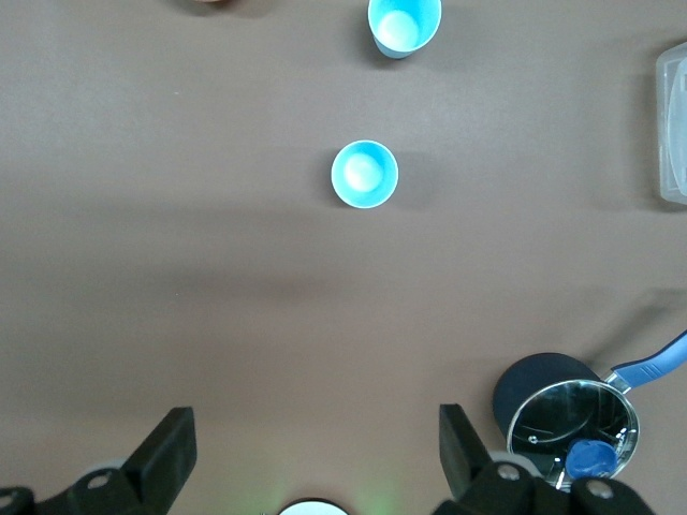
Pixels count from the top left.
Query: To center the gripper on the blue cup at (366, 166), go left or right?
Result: right
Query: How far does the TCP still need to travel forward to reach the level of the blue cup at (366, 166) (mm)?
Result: 393 millimetres
